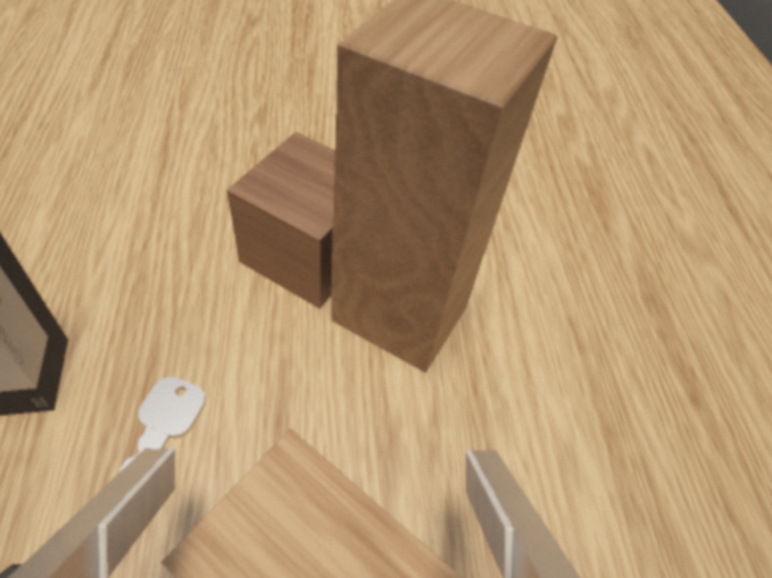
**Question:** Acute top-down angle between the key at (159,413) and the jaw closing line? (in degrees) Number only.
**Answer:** 70

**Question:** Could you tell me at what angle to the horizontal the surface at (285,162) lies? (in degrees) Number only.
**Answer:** 0

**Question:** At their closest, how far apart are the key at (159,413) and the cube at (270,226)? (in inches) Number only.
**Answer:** 2

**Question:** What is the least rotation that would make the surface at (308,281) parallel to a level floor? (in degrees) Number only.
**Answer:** 90

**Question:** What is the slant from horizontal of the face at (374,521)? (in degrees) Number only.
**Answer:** 0

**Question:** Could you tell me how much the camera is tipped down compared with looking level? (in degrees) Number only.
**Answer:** 53

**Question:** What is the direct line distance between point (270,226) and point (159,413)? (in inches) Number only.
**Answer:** 3

